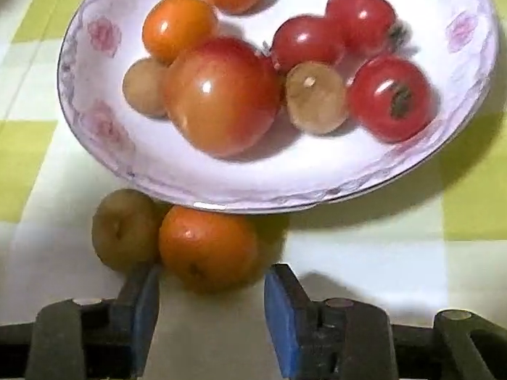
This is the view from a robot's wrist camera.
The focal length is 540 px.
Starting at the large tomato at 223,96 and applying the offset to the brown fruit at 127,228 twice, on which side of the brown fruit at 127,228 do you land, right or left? Left
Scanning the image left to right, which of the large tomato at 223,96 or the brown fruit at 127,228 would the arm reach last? The large tomato
